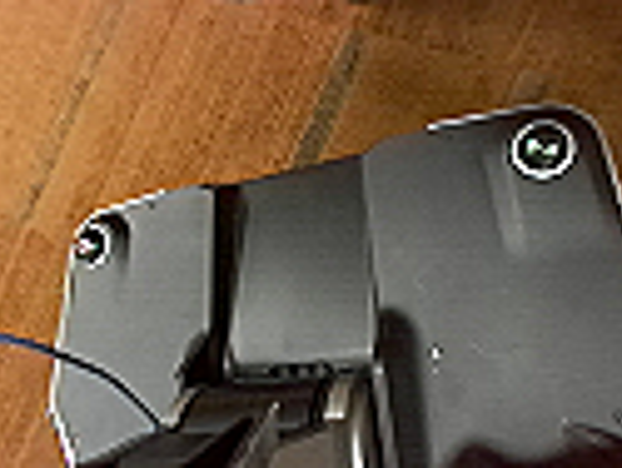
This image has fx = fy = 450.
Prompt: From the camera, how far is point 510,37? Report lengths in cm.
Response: About 70.3 centimetres.

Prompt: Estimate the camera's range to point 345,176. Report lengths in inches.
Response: About 20.8 inches.

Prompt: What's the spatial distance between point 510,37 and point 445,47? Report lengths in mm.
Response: About 103 millimetres.

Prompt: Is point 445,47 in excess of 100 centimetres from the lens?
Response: No.

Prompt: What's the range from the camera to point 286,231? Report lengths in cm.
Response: About 52.6 centimetres.

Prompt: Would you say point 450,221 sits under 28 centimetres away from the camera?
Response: No.

